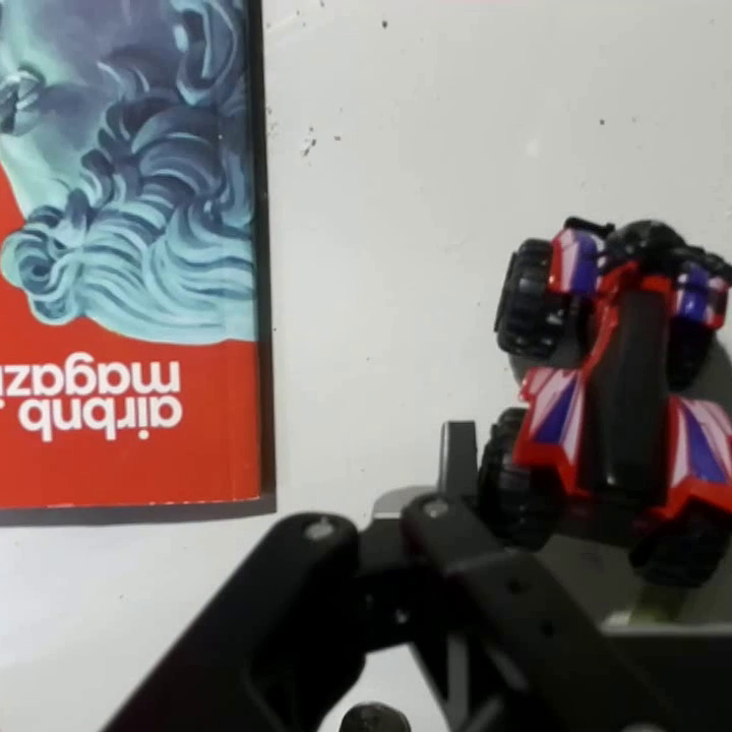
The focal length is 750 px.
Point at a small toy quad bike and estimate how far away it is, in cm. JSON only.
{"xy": [610, 471], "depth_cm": 13.6}
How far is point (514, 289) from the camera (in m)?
0.18
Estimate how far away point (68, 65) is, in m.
0.20
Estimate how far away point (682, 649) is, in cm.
9.3
